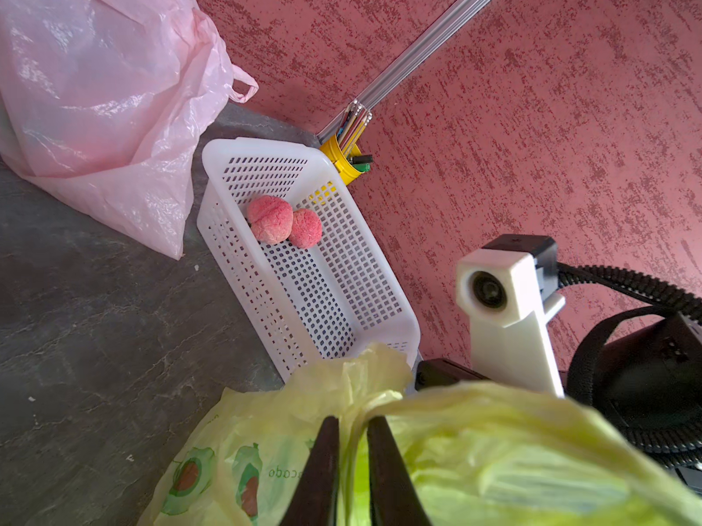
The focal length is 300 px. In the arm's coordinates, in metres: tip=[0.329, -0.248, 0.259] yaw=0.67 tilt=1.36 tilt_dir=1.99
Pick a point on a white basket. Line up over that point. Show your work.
White basket: pixel (264, 145)
Where the gripper would land: (355, 428)
Gap right in the picture ≈ -0.022 m
Gap up in the picture ≈ 0.331 m
Picture right, in the arm's axes = (cos(yaw), sin(yaw)) = (cos(0.67), sin(0.67)) = (0.784, 0.621)
Picture up, in the arm's axes = (-sin(yaw), cos(yaw)) = (-0.621, 0.784)
Move = gap right · picture right + gap up · picture up = -0.022 · (0.784, 0.621) + 0.331 · (-0.621, 0.784) = (-0.223, 0.246) m
Target = tip + move = (0.329, -0.248) + (-0.223, 0.246) = (0.106, -0.002) m
Distance to move = √((-0.223)² + 0.246²) = 0.332 m
Lined up before moving (within 0.02 m)? 0.332 ≥ 0.02, so no
